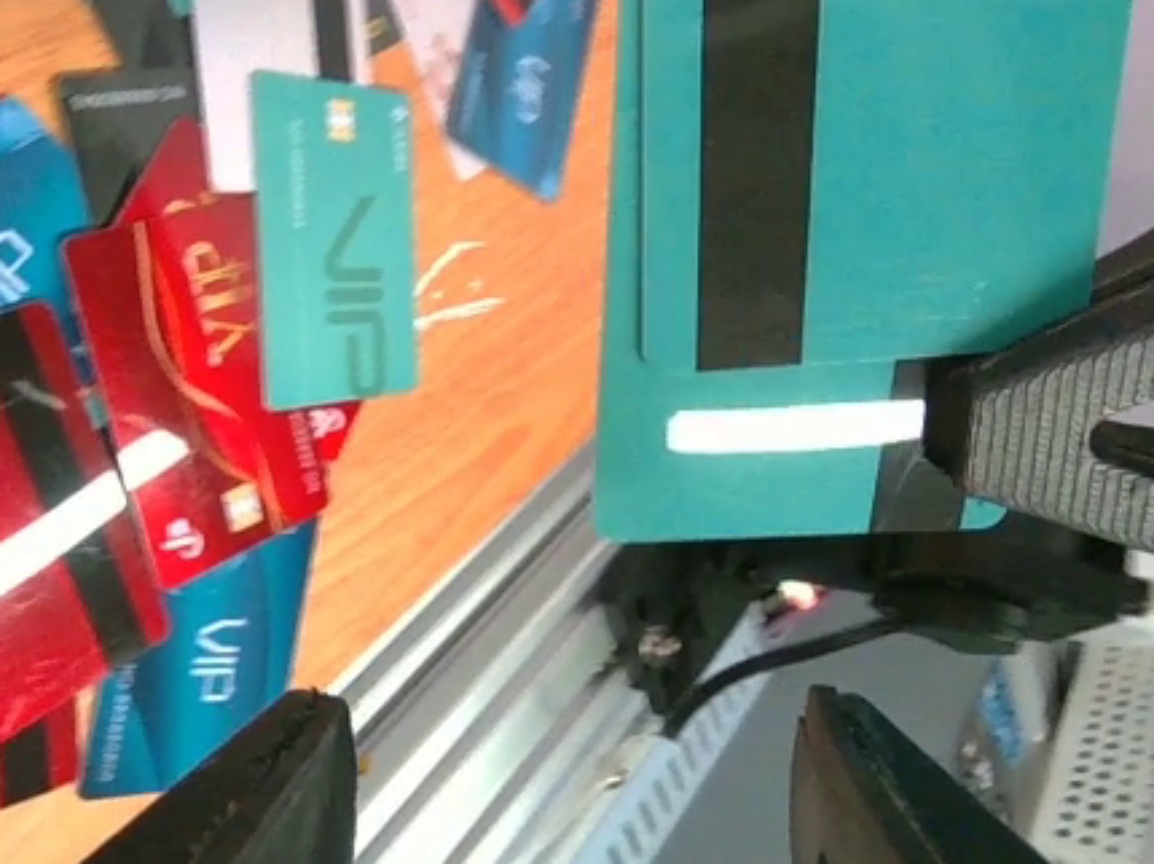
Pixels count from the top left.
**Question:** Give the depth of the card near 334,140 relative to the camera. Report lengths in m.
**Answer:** 0.281 m.

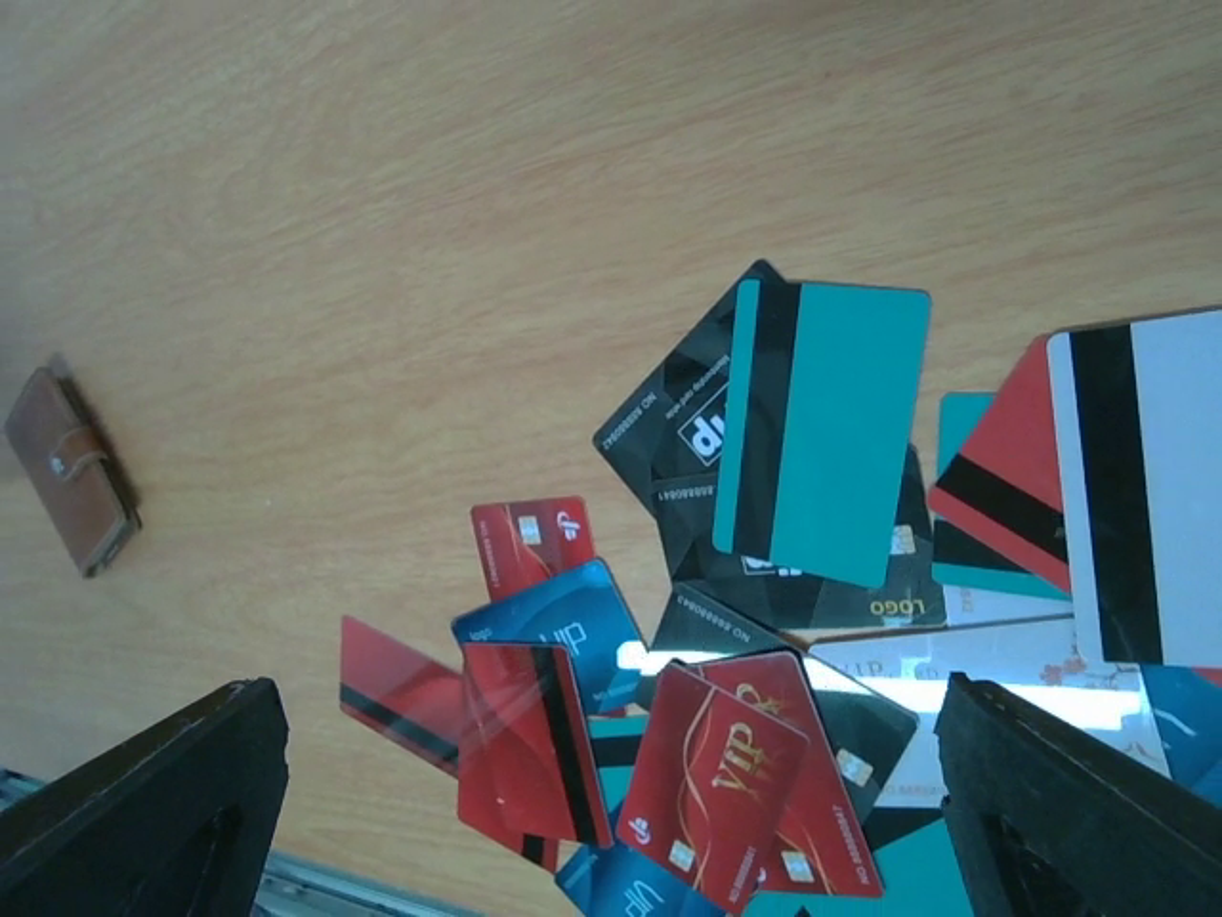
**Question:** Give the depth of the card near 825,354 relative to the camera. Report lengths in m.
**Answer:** 0.214 m.

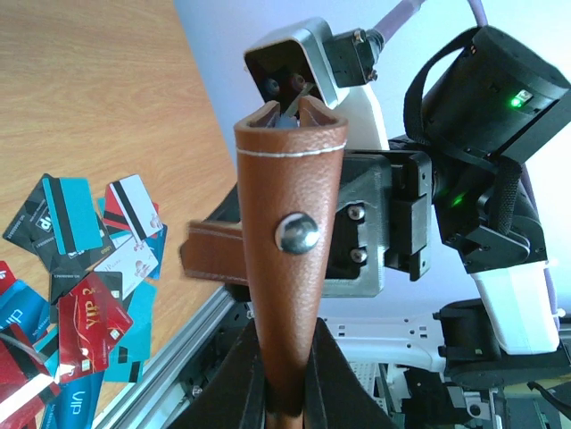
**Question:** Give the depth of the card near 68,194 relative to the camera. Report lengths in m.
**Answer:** 0.396 m.

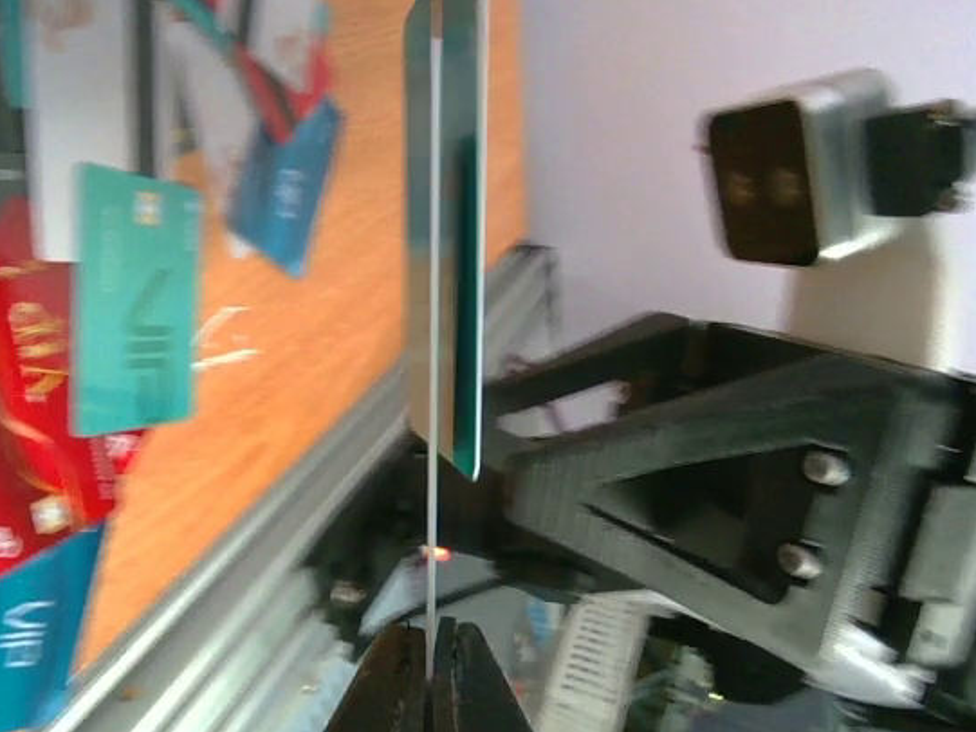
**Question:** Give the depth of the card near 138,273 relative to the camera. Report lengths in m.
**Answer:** 0.239 m.

